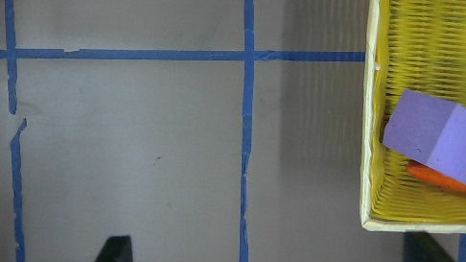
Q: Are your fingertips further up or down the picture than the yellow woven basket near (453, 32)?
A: Down
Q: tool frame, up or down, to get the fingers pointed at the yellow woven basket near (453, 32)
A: Up
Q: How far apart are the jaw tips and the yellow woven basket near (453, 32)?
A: Around 370 mm
